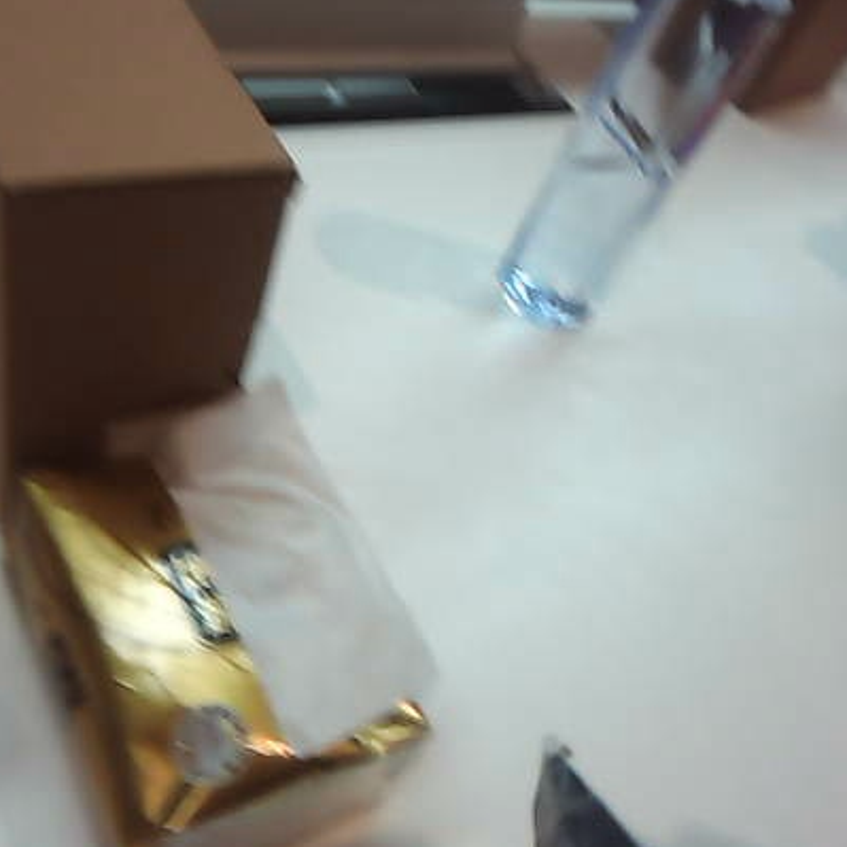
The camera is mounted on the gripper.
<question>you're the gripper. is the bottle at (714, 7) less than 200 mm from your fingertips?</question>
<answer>Nope</answer>
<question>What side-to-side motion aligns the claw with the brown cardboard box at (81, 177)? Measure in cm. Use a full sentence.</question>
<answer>The arm's lateral step to align the jaws with the brown cardboard box at (81, 177) is 6.1 cm left.</answer>
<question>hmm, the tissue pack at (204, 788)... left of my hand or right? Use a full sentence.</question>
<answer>The side of the gripper that the tissue pack at (204, 788) is on is the left.</answer>
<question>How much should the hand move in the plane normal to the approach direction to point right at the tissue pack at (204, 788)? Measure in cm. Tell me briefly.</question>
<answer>Go 3.0 cm left and 15.2 cm down.</answer>
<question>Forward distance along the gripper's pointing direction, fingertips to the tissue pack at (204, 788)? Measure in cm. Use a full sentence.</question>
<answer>For the fingertips to be even with the tissue pack at (204, 788), the arm must advance 12.5 cm.</answer>
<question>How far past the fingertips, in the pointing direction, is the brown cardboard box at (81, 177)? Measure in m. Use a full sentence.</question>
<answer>The axial distance from the jaws to the brown cardboard box at (81, 177) is 0.190 m.</answer>
